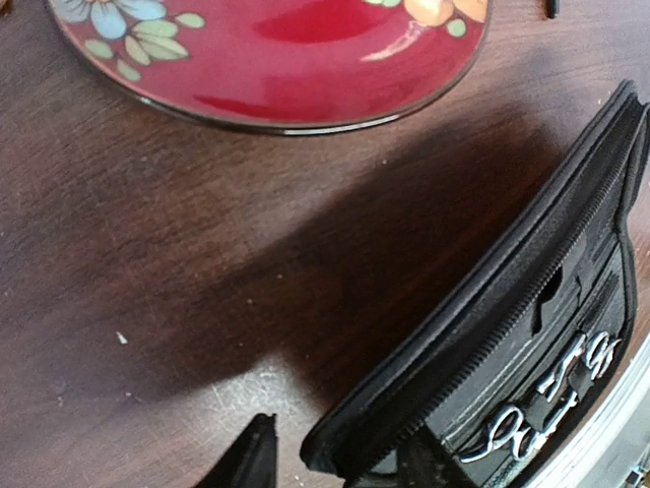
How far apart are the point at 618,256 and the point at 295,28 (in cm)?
24.3

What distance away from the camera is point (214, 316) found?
105mm

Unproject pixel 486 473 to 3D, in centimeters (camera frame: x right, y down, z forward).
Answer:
(9.4, 13.5, 16.7)

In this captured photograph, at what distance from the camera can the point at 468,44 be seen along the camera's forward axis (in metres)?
0.10

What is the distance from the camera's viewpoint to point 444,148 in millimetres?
124

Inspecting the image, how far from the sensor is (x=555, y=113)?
0.15 m

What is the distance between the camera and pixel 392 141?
11.6 centimetres

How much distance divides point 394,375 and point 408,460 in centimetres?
2.1

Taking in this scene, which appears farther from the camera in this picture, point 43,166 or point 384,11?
point 384,11

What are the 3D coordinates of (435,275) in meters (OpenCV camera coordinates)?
(0.040, 0.008, 0.132)

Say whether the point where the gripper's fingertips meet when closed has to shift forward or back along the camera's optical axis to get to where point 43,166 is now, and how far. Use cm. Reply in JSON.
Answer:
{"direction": "back", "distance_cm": 1.7}

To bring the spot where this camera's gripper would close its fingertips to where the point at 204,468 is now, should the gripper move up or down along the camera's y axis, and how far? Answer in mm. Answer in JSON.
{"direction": "down", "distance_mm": 32}

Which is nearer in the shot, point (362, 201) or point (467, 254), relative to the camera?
point (362, 201)

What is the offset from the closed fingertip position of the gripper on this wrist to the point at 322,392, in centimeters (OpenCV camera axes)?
(-0.6, 0.0, 3.1)

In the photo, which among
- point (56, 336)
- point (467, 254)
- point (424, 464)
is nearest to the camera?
point (424, 464)

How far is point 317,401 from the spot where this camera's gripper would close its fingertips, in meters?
0.03

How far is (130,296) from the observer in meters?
0.09

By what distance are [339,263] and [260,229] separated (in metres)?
0.03

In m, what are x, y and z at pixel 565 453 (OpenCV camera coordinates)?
(0.216, 0.187, 0.232)

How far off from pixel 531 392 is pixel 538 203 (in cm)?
12.9

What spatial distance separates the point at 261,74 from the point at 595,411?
0.37 metres

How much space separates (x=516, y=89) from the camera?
5.26 inches

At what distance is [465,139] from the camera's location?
0.417 ft

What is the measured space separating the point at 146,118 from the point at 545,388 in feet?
0.76

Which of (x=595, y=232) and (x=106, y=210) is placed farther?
(x=595, y=232)

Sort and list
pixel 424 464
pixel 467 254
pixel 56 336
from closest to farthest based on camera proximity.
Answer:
1. pixel 424 464
2. pixel 56 336
3. pixel 467 254

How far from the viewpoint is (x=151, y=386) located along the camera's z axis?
10.0 centimetres
